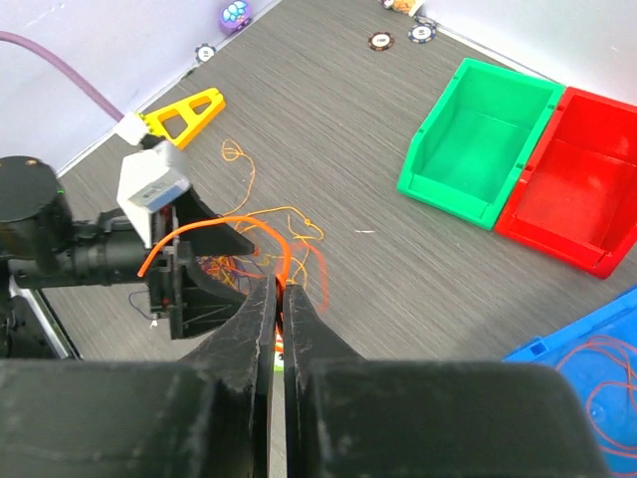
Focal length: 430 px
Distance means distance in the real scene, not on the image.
The vector from the spot at pixel [280, 184] to the spot at pixel [615, 172] has a length of 0.411 m.
The spot at pixel [319, 262] lies at roughly 0.543 m from the camera.
The distance between the lens and the spot at pixel [49, 156] is 0.706 m.
